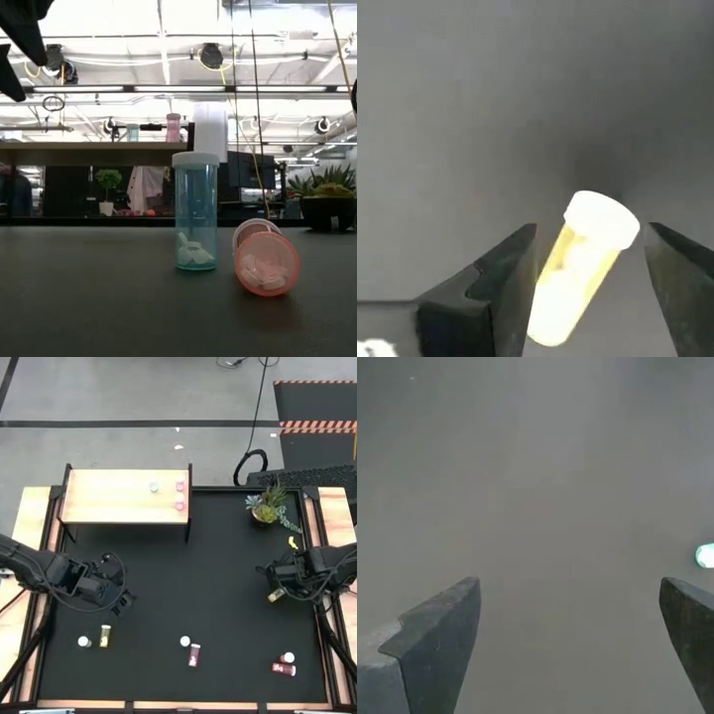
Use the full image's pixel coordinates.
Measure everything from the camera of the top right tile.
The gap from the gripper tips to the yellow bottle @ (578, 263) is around 14 mm.
